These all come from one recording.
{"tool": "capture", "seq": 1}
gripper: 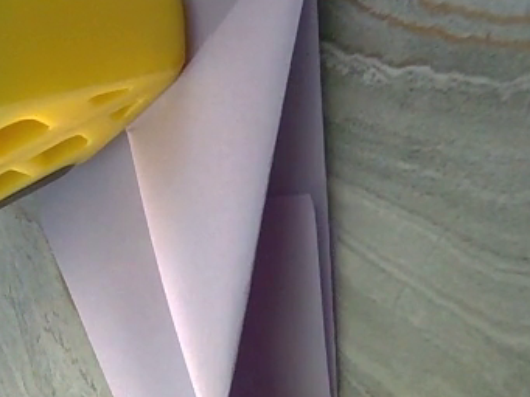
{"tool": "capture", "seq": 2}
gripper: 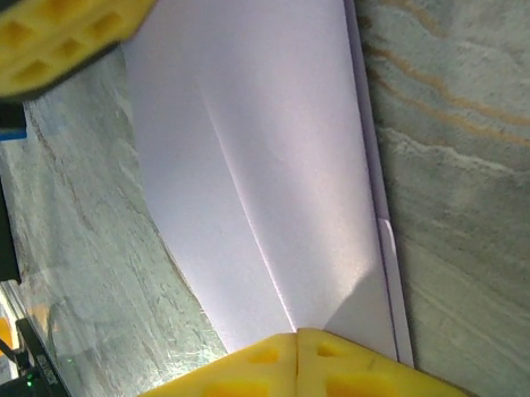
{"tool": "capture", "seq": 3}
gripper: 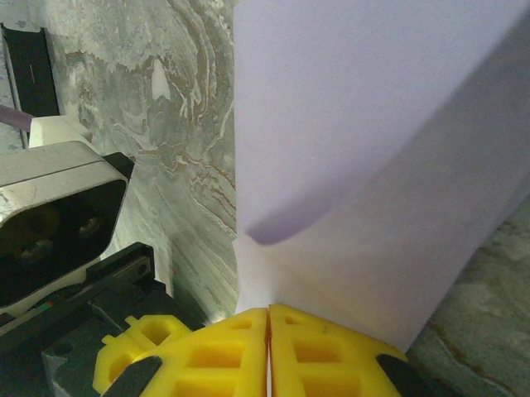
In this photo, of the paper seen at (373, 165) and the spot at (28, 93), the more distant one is the spot at (28, 93).
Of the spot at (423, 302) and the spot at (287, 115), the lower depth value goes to the spot at (423, 302).
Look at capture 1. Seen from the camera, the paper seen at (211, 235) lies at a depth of 10 centimetres.
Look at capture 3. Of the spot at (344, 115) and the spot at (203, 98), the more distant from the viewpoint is the spot at (203, 98).
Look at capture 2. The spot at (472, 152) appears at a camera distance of 6 centimetres.
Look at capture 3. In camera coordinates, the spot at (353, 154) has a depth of 7 centimetres.
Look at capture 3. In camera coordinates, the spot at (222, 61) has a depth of 10 centimetres.
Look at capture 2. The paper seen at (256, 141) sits 9 centimetres from the camera.
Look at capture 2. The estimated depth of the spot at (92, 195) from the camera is 20 centimetres.
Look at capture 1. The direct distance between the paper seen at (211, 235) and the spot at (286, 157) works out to 2 centimetres.
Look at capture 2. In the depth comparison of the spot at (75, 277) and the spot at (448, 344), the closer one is the spot at (448, 344).
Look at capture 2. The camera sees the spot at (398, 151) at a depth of 7 centimetres.
